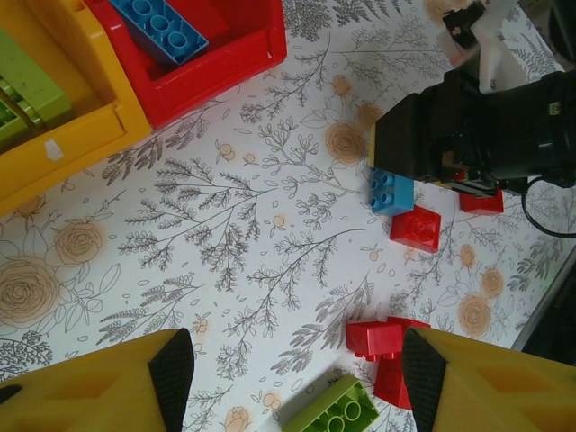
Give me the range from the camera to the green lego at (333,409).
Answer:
~24.9 cm.
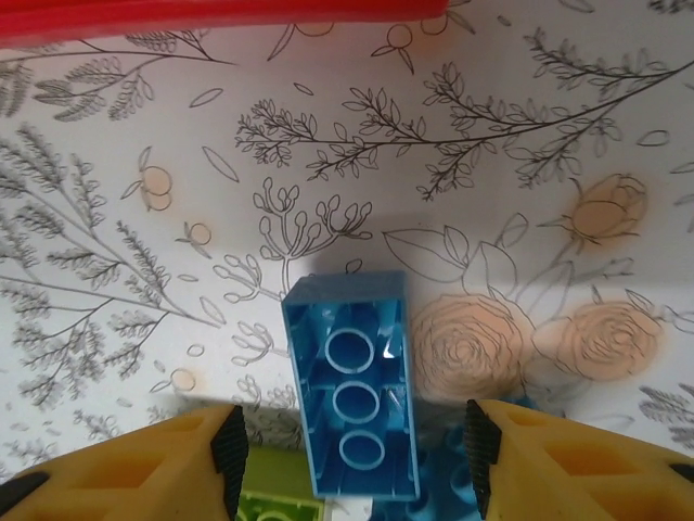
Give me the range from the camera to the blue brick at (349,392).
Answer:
~12.0 cm.
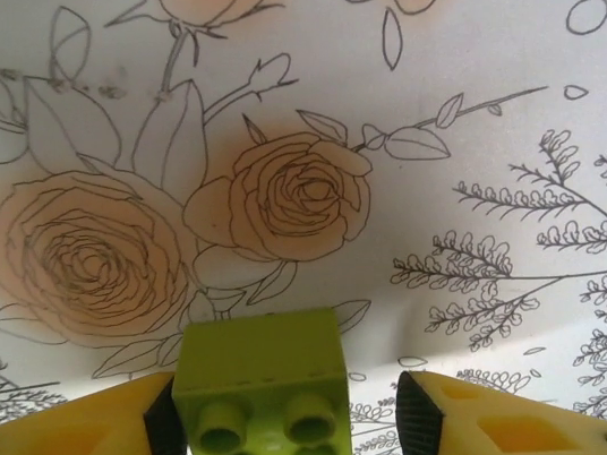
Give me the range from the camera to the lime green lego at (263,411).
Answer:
~7.9 cm.
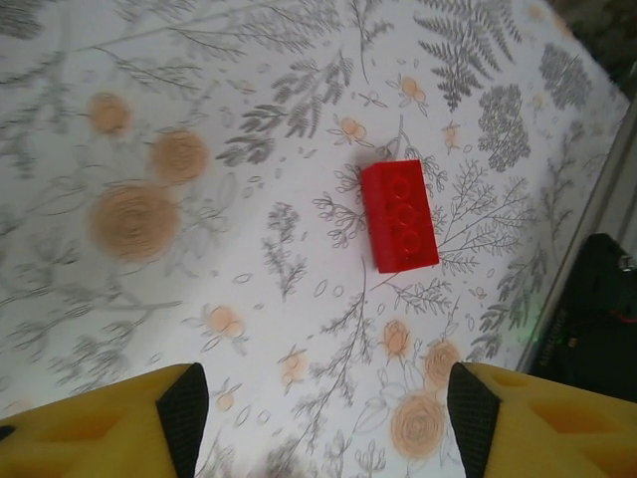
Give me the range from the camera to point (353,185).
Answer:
~24.0 cm.
